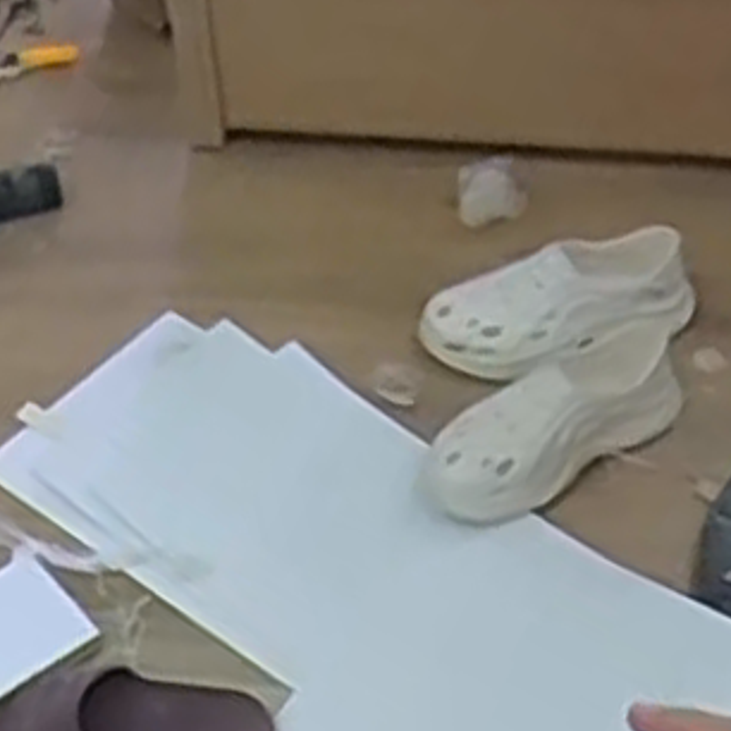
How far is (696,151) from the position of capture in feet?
5.848

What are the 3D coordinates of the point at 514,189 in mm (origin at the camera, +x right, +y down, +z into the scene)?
(162, -191, 1685)

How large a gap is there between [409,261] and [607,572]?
1.583ft

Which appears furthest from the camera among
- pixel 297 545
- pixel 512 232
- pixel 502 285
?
pixel 512 232

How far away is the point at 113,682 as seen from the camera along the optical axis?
123.2 cm

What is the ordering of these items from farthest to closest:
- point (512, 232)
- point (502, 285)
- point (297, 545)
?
point (512, 232) → point (502, 285) → point (297, 545)

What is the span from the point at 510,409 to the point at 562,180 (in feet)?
1.220

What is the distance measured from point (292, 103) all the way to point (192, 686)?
0.805 meters

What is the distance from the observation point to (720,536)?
1.357 meters

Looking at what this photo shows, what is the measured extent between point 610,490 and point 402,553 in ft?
0.674

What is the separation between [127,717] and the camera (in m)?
1.214

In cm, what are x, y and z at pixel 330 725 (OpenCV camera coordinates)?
(-2.8, 29.5, 124.0)

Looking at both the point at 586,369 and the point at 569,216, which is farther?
the point at 569,216

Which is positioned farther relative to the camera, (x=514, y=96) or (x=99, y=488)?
(x=514, y=96)

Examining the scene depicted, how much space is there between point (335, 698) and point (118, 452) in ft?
1.169

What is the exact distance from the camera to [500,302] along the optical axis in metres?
1.525

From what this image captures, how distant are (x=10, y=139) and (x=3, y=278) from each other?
0.804 ft

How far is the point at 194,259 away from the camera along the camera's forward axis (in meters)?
1.702

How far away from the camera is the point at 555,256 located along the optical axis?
1529mm

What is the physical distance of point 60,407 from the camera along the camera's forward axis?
1495 millimetres

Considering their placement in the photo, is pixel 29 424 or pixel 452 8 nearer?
pixel 29 424

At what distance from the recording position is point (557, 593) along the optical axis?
1.329m

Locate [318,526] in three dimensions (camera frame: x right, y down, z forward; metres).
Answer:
(-0.043, 0.148, 1.398)
